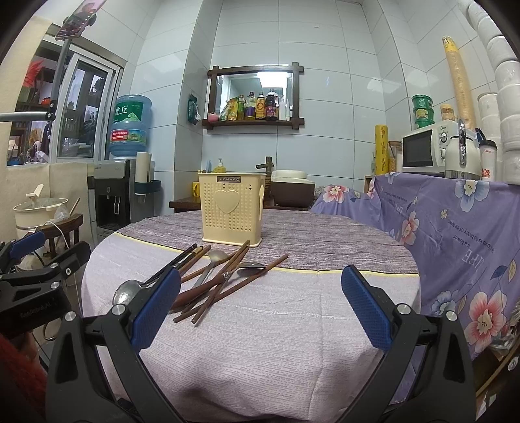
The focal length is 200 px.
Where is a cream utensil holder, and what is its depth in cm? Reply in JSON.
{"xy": [231, 210], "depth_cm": 41.7}
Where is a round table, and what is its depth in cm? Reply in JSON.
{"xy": [260, 351], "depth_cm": 14.5}
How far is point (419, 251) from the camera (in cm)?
57.4
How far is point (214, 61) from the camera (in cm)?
136.3
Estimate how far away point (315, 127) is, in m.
1.361
